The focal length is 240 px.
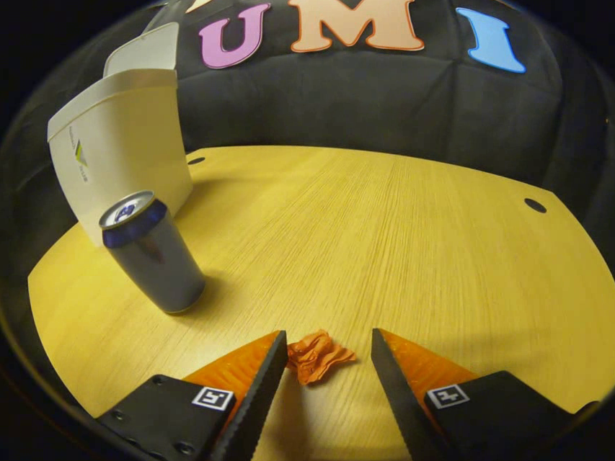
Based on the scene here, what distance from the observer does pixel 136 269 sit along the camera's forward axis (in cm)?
14.0

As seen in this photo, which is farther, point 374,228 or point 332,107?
point 332,107

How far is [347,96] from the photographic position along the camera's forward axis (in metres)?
0.51

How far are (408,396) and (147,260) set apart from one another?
0.595 feet

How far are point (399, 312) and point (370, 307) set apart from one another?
24 mm

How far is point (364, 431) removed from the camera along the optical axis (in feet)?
0.29

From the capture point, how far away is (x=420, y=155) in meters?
0.53

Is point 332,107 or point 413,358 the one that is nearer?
point 413,358

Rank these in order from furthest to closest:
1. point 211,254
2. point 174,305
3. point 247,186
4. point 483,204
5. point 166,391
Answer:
1. point 247,186
2. point 483,204
3. point 211,254
4. point 174,305
5. point 166,391

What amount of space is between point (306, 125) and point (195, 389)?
2.206ft

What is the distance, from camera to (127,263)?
0.13 metres

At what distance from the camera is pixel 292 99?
0.56 meters

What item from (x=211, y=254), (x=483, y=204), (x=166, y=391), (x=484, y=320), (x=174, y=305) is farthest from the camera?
(x=483, y=204)

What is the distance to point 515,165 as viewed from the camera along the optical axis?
1.361ft

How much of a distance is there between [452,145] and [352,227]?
1.475ft

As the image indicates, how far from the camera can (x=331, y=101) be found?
0.54 metres

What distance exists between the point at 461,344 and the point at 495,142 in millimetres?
573

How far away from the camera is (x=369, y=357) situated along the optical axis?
0.14 m

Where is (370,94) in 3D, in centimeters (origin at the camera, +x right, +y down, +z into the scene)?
(14.3, -39.2, 48.6)

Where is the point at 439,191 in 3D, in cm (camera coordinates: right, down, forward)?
(20.3, -7.5, 32.7)

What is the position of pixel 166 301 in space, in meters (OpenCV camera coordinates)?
(-0.120, 0.063, 0.166)

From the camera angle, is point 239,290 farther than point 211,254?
No

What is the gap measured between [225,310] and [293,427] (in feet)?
0.39
